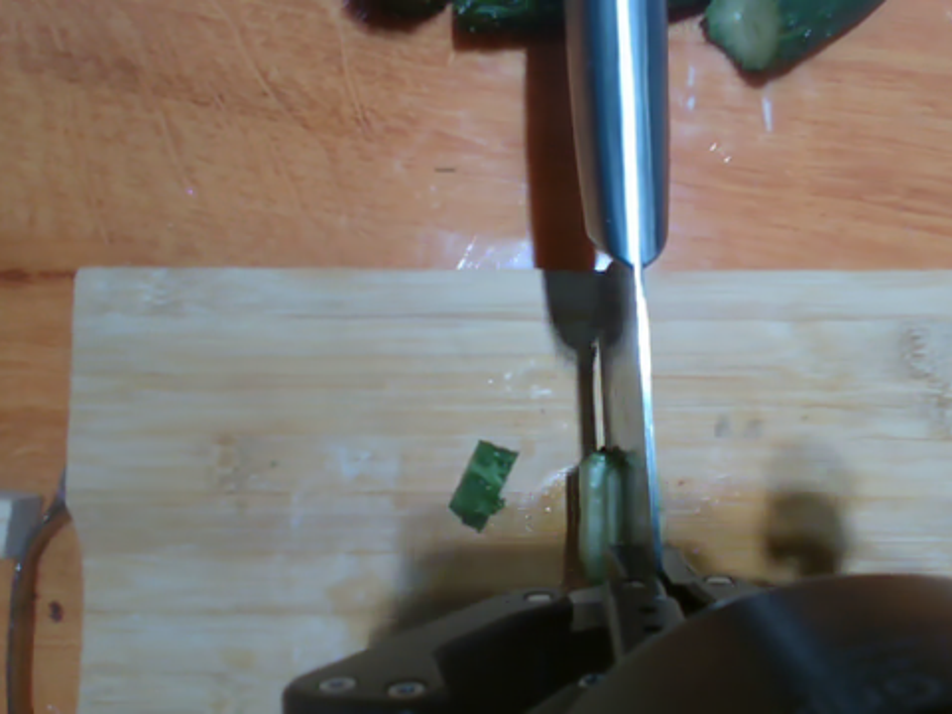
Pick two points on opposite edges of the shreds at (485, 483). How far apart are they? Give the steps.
Actual size: about 2.7 cm
Edges: (467, 523), (503, 446)
Apparent size = sqrt((503 - 467)^2 + (523 - 446)^2) = 85 px
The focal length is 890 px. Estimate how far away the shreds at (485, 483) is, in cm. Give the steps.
Distance = focal length * actual size / apparent size = 890 * 2.7 / 85 = 28.3 cm
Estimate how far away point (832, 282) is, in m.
0.293
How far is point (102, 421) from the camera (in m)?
0.295
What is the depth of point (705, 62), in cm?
31.6
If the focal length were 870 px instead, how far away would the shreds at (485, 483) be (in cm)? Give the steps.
Distance = focal length * actual size / apparent size = 870 * 2.7 / 85 = 27.6 cm
